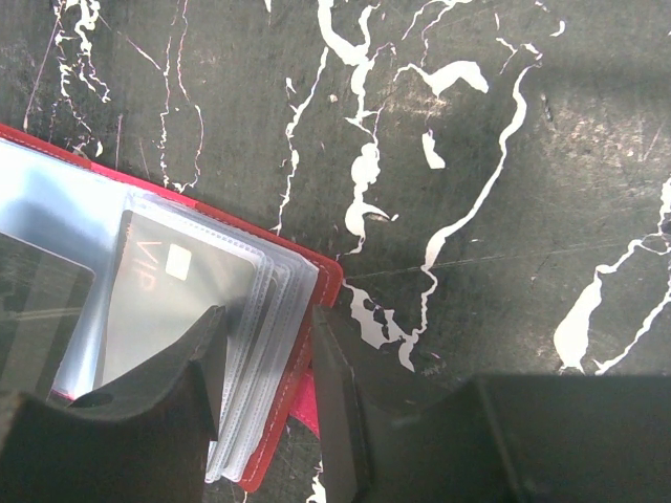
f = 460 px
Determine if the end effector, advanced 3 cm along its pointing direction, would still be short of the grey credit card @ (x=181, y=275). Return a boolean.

False

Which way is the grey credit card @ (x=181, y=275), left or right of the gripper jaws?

Left.

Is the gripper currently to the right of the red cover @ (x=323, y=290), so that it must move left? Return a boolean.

False

